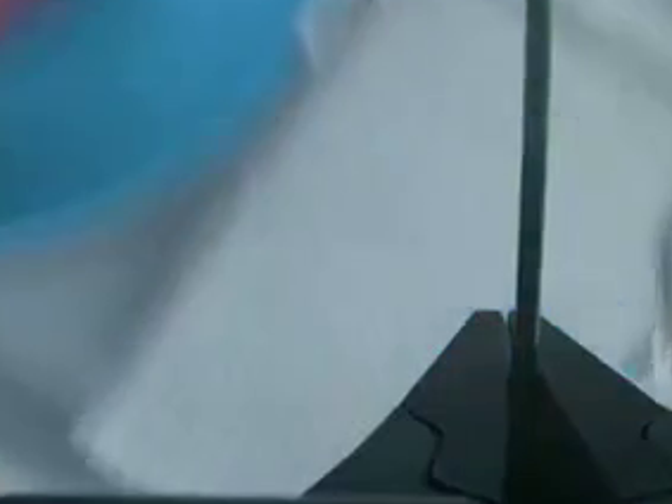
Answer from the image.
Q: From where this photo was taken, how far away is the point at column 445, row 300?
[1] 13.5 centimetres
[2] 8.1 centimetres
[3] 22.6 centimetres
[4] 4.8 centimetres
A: 3
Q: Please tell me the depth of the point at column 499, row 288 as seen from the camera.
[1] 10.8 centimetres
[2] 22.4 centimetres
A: 2
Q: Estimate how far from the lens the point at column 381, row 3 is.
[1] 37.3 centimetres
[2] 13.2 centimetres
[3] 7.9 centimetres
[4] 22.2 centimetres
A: 4
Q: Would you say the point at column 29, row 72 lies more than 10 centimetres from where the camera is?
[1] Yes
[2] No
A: 1
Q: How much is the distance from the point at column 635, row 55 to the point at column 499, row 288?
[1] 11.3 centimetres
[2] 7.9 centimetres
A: 2
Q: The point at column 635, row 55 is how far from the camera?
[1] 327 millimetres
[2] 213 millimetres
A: 2
